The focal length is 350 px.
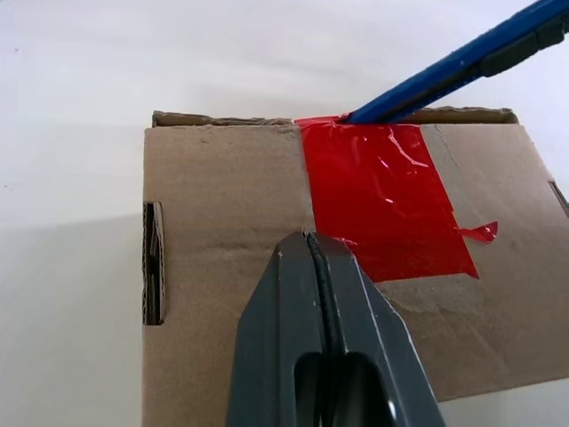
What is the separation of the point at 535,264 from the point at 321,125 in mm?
82

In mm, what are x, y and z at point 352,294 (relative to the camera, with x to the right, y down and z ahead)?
(13, 15, 66)

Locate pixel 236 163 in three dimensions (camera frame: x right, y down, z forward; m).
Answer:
(-0.015, -0.016, 0.111)

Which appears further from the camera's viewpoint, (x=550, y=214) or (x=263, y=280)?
(x=550, y=214)

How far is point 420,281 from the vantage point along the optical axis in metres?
0.102

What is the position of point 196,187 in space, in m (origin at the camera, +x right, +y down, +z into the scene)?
(-0.026, -0.008, 0.105)

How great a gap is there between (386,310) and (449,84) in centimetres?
8.1

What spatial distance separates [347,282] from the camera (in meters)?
0.068

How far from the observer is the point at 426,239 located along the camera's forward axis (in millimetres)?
108

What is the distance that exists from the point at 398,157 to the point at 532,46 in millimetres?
47

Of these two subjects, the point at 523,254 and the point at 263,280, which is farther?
the point at 523,254

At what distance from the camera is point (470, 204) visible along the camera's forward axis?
0.117 m

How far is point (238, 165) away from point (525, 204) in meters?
0.100

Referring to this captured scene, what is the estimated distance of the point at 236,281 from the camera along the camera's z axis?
0.095 metres

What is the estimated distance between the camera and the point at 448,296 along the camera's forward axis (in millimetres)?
101

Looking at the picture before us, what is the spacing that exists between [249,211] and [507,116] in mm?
118

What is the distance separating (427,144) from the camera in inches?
4.89

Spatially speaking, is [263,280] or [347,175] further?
[347,175]

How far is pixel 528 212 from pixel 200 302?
11.3cm

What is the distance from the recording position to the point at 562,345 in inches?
3.82

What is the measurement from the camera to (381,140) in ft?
0.399
